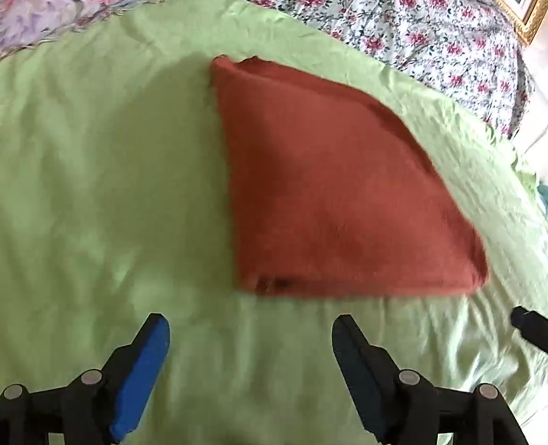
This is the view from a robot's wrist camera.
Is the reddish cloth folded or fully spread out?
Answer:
It looks folded.
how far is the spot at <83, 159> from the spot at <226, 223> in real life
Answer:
Around 114 millimeters.
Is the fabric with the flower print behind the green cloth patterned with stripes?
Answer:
No, it has a floral pattern.
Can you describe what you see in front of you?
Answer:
A rust-red piece of fabric lies on a light green cloth, with floral-print fabric behind it and black gripper fingers in the foreground.
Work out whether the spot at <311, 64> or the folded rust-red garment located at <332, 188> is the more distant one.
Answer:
The spot at <311, 64> is deeper.
